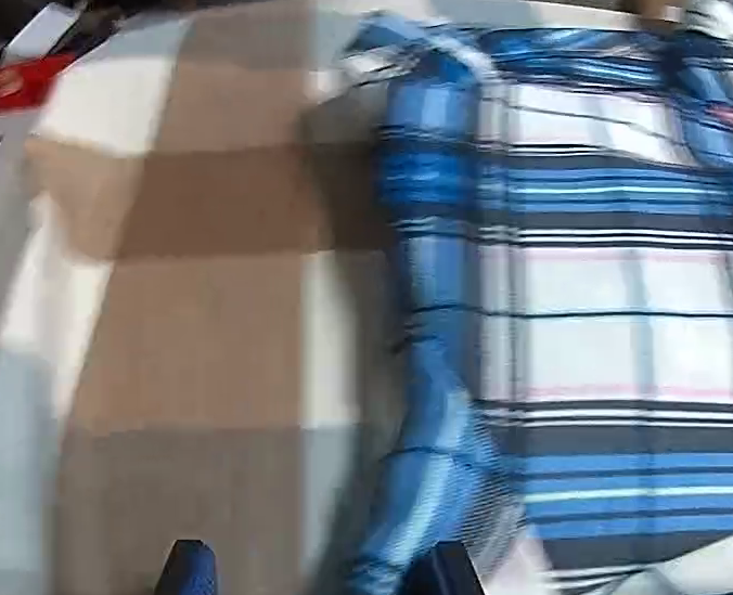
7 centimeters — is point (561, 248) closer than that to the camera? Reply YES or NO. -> NO.
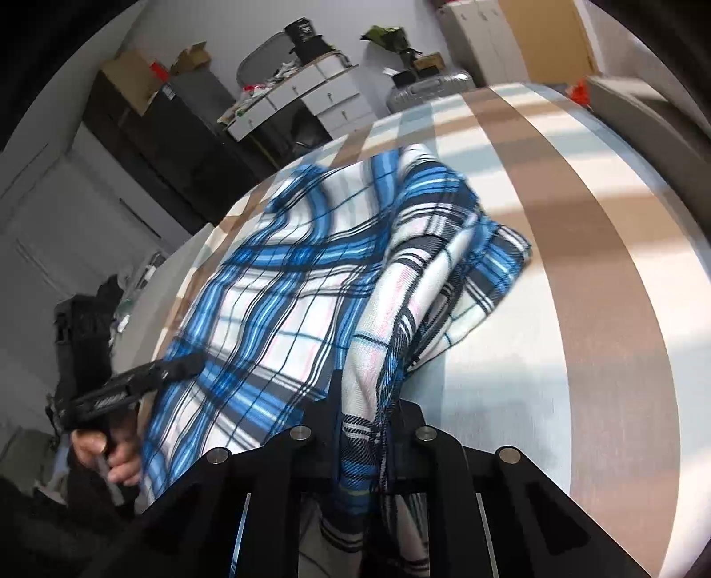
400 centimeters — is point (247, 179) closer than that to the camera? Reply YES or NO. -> YES.
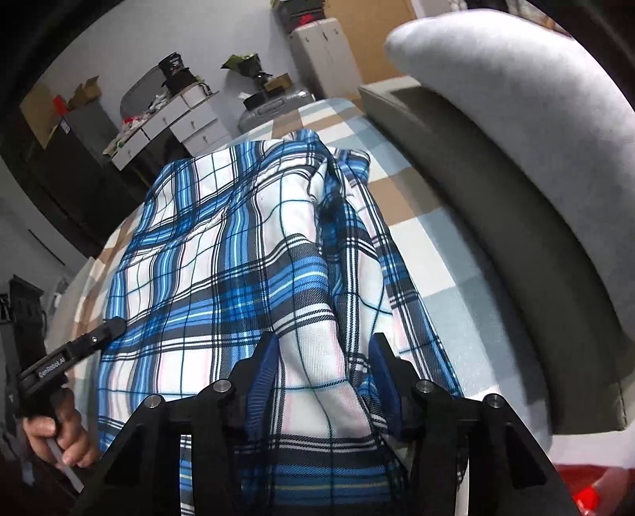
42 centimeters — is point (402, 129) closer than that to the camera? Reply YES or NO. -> YES.
